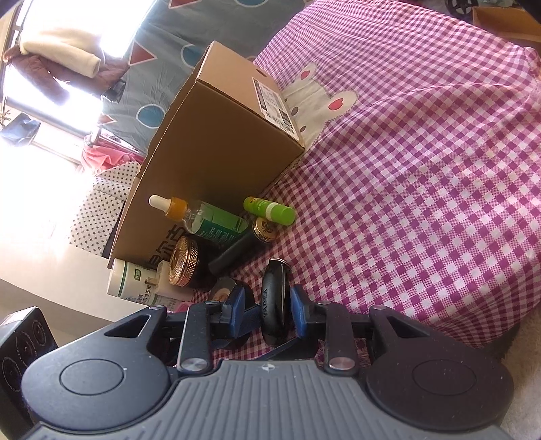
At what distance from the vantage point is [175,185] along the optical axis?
214 mm

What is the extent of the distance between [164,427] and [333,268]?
0.13m

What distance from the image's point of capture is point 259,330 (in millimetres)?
179

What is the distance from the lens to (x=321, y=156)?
19.0 centimetres

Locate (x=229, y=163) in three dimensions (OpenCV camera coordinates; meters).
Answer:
(-0.033, -0.057, 0.207)

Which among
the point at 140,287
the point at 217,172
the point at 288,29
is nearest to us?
the point at 217,172

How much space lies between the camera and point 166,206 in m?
0.20

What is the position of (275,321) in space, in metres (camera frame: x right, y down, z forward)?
(0.004, 0.047, 0.126)

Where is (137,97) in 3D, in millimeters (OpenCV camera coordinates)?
(-863, -881, 1335)

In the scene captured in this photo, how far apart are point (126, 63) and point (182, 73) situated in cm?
36.9

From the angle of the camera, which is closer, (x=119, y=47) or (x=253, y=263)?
(x=253, y=263)

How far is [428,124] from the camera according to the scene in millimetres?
118

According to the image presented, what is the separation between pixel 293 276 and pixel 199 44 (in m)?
1.53

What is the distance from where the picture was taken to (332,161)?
17.5 centimetres

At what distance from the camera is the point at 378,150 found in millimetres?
147

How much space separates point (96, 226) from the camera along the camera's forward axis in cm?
102.0

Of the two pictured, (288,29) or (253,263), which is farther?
(288,29)

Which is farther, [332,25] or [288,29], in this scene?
[288,29]

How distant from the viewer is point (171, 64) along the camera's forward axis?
3.964ft

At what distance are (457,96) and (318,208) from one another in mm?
122

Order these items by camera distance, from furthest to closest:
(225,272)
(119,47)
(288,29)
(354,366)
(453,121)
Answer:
(119,47) > (288,29) > (225,272) > (453,121) > (354,366)

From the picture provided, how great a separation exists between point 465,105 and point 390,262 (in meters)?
0.10

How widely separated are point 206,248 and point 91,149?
76.58 inches
